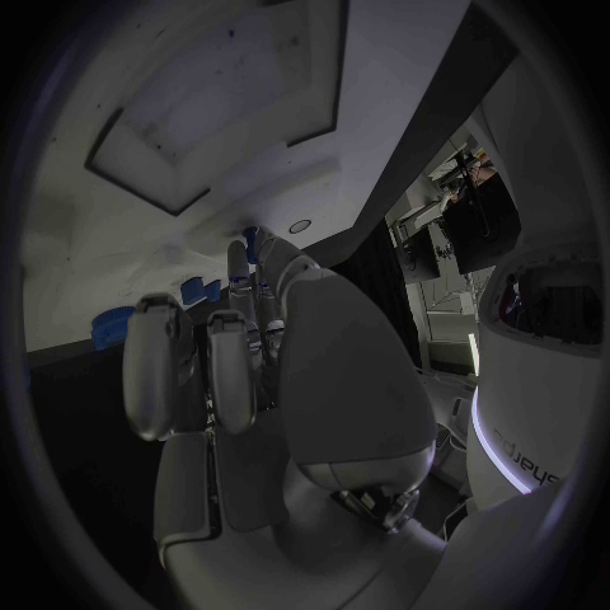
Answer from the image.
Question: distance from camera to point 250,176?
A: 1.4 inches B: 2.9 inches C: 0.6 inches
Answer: B

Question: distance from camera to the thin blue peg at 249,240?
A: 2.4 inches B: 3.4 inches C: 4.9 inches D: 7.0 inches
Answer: C

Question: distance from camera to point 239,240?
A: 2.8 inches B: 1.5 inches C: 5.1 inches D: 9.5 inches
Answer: C

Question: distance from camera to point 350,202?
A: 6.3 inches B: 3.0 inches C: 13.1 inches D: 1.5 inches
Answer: A

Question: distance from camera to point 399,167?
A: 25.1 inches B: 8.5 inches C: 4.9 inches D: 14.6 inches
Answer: C

